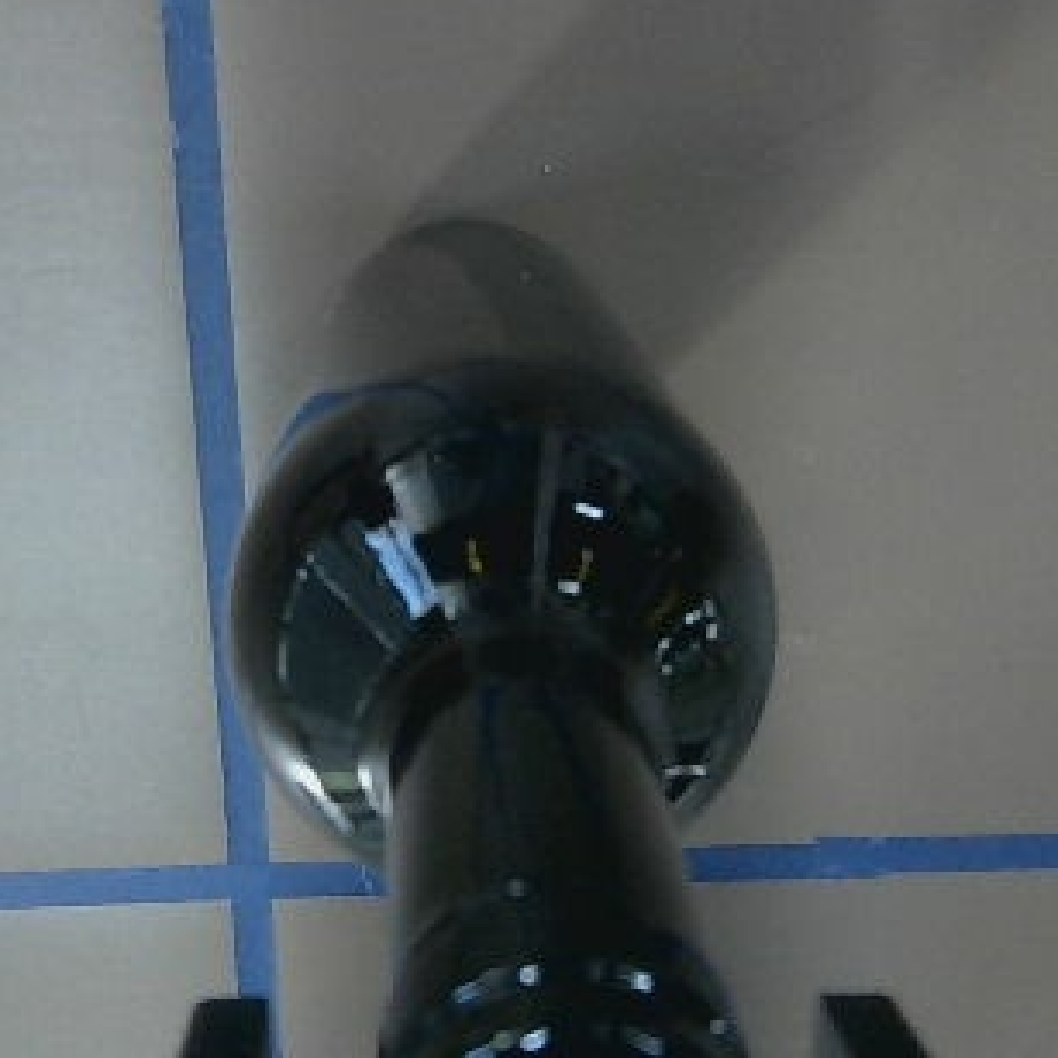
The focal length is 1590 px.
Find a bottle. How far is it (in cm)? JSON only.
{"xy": [501, 594], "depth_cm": 18.5}
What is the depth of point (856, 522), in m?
0.362
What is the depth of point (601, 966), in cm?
12.2
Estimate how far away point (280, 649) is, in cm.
19.9
